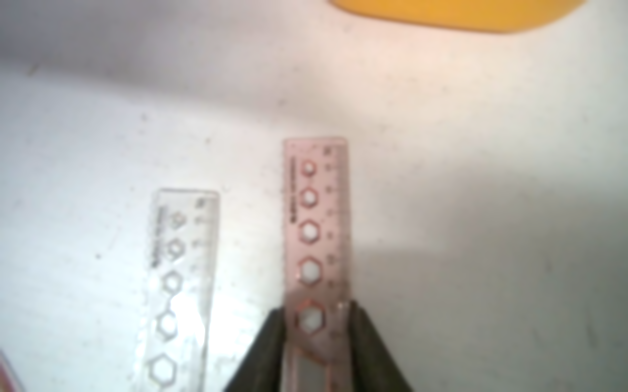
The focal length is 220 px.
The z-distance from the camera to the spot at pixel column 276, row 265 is 10.0 cm.
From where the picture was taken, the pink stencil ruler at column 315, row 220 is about 10.0 cm away.
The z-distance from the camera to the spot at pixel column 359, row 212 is 10.2 cm.
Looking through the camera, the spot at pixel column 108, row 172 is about 10.5 cm away.
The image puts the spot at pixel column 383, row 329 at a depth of 9.7 cm.
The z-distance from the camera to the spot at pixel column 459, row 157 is 10.2 cm.
